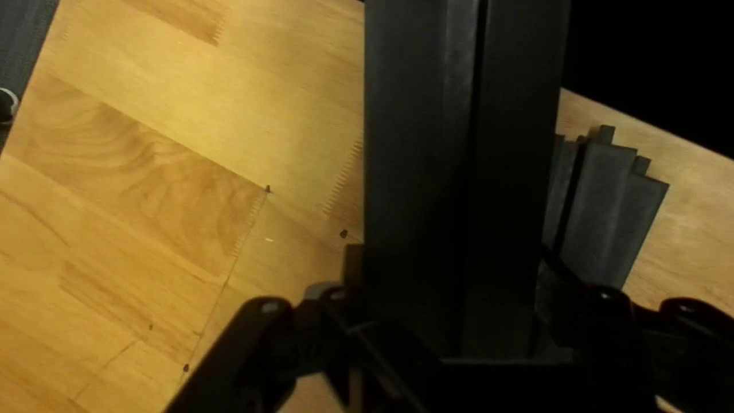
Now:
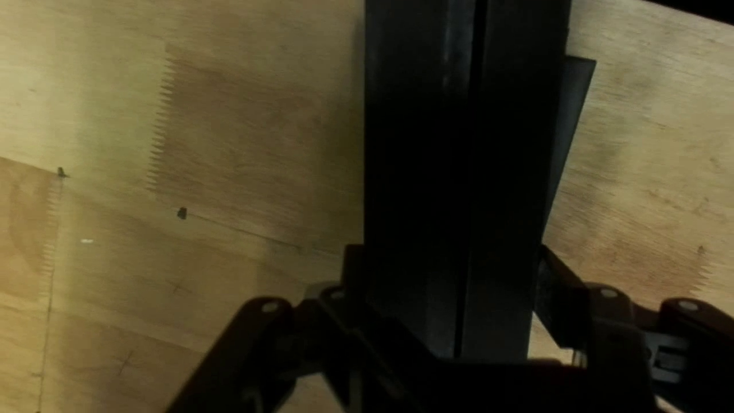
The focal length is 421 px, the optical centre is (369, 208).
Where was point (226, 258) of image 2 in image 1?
hidden
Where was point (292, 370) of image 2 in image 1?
on the gripper
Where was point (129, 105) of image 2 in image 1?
[329, 154]
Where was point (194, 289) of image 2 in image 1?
hidden
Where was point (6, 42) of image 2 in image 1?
[262, 100]
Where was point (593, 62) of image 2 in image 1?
[667, 184]
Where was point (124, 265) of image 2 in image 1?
[290, 262]
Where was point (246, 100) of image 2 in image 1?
hidden
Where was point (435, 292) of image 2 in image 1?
moved
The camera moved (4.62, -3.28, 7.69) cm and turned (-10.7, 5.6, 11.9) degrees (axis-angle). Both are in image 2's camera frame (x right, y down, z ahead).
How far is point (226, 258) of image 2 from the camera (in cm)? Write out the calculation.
Same point in image 1: hidden, so can't triangulate
Depth ≈ 21.7 cm
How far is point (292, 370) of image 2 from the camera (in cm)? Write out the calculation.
Same point in image 1: it moves with the camera, so can't triangulate
Depth ≈ 11.4 cm
